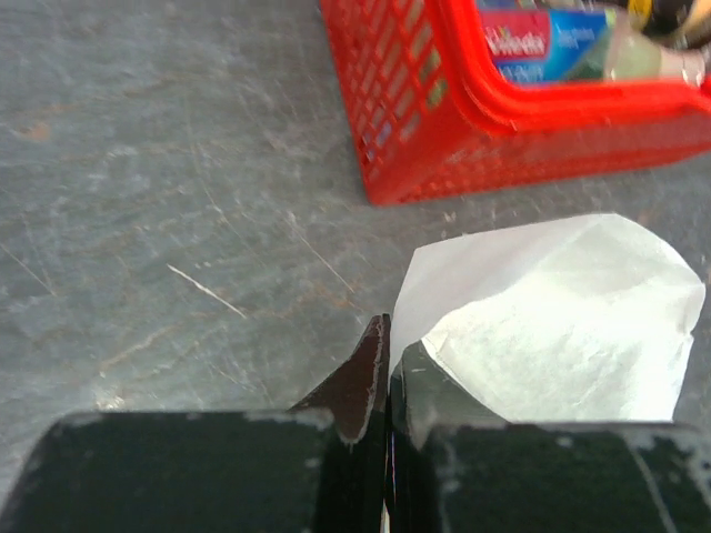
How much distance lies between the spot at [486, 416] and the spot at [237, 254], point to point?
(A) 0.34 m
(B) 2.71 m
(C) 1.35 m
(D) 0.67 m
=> A
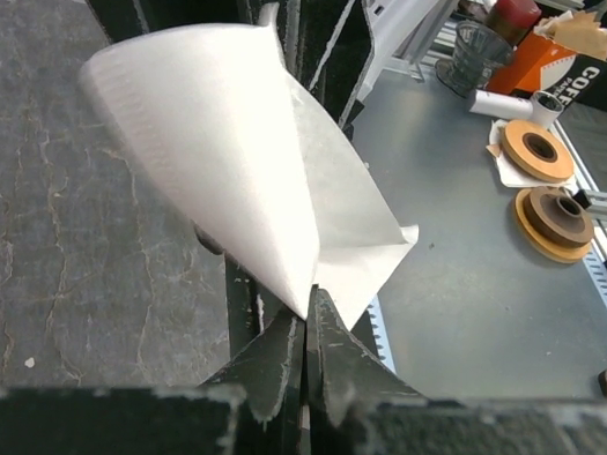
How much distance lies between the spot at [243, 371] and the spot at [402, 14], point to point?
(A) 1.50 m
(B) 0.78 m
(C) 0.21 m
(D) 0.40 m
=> D
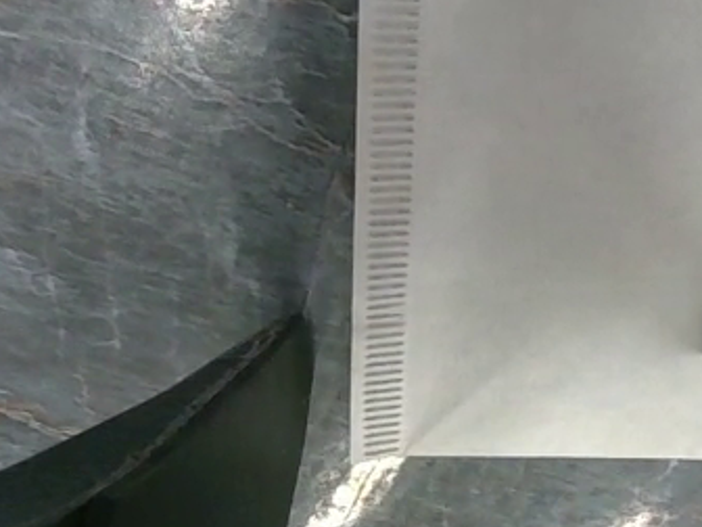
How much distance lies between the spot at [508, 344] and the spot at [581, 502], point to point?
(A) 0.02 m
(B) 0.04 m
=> B
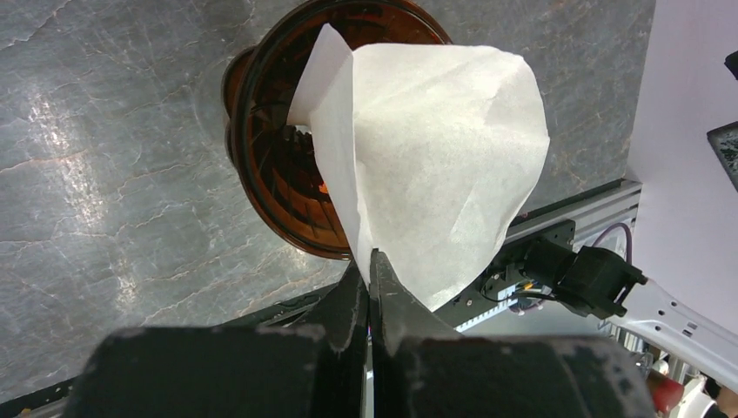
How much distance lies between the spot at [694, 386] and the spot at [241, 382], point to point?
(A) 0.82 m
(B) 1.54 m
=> B
